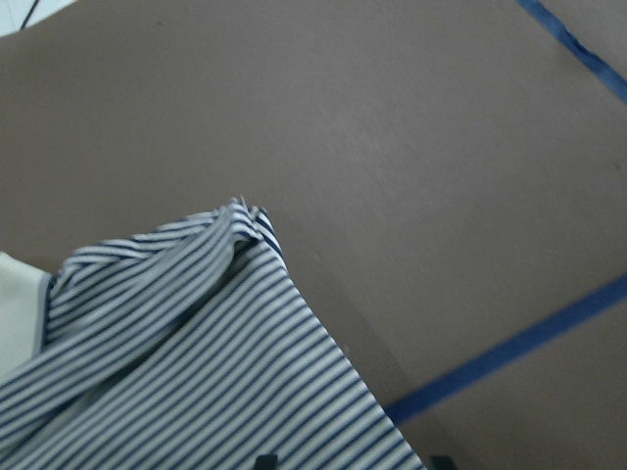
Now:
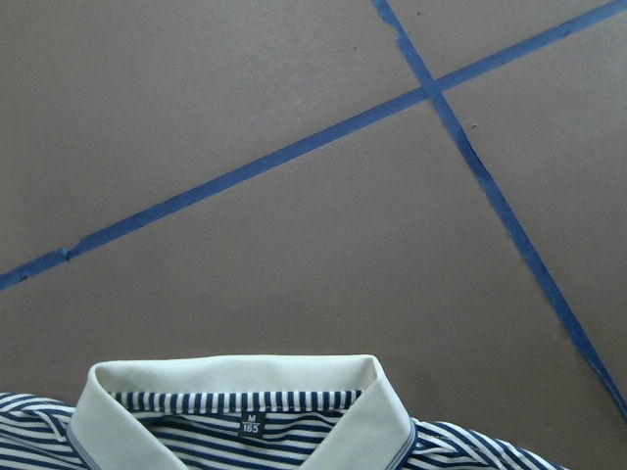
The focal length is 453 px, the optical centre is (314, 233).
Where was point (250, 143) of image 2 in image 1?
[493, 315]
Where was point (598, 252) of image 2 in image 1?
out of view
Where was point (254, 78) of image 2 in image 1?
[479, 222]
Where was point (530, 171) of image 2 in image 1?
out of view
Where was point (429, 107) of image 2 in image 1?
out of view
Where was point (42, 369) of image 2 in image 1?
out of view
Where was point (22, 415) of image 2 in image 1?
out of view
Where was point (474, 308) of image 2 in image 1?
out of view
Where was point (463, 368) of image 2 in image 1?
out of view
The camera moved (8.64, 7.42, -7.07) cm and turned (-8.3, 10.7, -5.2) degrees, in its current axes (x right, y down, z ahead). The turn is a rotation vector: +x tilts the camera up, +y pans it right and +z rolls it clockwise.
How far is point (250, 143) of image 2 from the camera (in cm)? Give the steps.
In image 1: (493, 315)
Lens distortion: small
With the camera's turn undone = (493, 315) rotated by (8.3, -10.7, 5.2) degrees = (394, 257)
Disparity in x = 394 − 250 = 144 px
Pixels from centre = 394 − 314 = 80 px
Depth = (focal length × move right − pixels from centre × move ahead) ÷ disparity = (453 × 8.64 − 80 × (-7.07)) ÷ 144 = (3913.92 − (-565.6)) ÷ 144 = 4479.52 ÷ 144 = 31.1 cm
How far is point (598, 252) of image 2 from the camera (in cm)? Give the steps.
In image 1: out of view, so can't triangulate
Depth ≈ 29.2 cm
